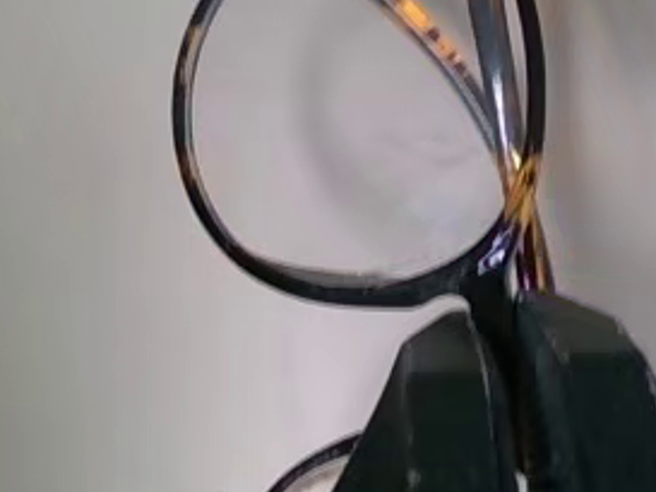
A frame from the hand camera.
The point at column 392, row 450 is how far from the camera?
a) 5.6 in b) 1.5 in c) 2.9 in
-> c
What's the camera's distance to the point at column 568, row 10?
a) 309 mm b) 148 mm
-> b
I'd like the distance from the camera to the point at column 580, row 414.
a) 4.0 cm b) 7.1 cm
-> b
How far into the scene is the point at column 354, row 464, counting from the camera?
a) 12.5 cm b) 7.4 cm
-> b
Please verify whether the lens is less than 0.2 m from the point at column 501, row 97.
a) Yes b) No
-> a
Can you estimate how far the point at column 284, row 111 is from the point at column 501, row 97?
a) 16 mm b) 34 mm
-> b
